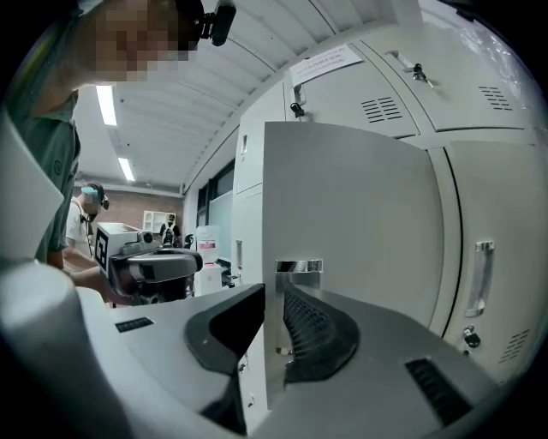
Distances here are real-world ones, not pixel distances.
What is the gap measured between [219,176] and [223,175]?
205 mm

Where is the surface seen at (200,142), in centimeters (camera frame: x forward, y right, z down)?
(200.4, -135.7, -144.0)

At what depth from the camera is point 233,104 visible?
51.83 inches

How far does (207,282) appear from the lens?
1.34 meters

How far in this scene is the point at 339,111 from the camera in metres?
0.20

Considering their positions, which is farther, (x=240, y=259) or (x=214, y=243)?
(x=214, y=243)

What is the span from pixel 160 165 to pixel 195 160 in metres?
0.98

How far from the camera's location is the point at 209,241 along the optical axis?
145.6 cm

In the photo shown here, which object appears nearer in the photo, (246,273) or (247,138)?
(246,273)

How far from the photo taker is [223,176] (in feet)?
8.57

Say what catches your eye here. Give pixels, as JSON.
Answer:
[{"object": "chrome handle", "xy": [299, 267]}]

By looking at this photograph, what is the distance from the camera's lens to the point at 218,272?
1449 mm

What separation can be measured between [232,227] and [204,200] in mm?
3417

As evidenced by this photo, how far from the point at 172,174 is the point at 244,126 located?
380.9 centimetres

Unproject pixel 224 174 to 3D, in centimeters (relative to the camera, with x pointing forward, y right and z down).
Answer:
(257.2, -104.7, -97.7)

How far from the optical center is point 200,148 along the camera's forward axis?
2173mm

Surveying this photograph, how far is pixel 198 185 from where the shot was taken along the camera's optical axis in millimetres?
3339

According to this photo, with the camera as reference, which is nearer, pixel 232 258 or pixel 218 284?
pixel 232 258
